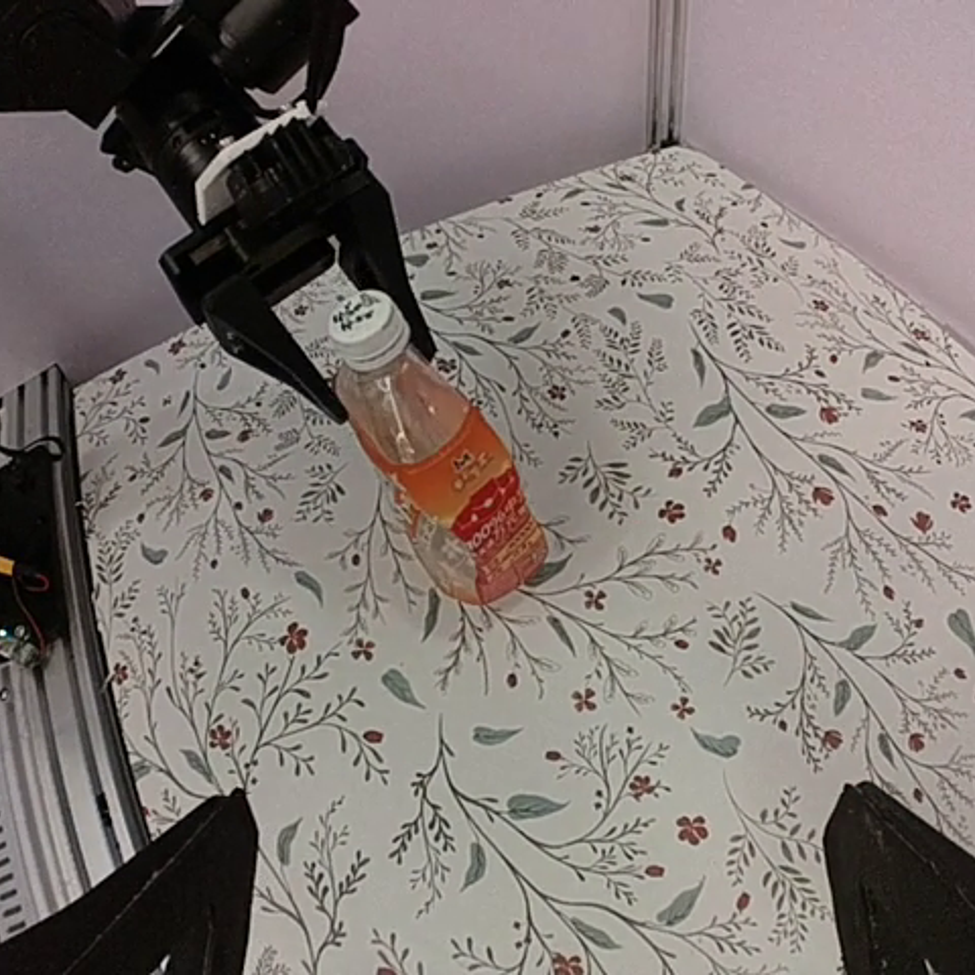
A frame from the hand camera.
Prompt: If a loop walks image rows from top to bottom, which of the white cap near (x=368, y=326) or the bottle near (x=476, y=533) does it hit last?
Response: the bottle

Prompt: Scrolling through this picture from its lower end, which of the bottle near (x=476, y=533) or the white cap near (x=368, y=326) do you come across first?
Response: the bottle

